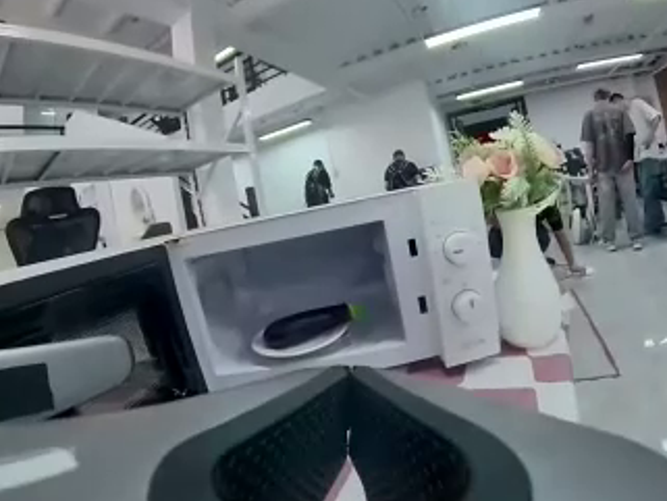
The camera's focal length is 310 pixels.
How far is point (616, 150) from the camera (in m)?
2.59
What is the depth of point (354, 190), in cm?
487.9
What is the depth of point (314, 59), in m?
3.64
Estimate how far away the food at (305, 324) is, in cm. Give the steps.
Actual size: about 13.4 cm
Opposite edges: (263, 342), (348, 307)
Apparent size = sqrt((348 - 263)^2 + (342 - 307)^2) = 92 px
Distance from the camera = focal length * actual size / apparent size = 310 * 13.4 / 92 = 45.2 cm
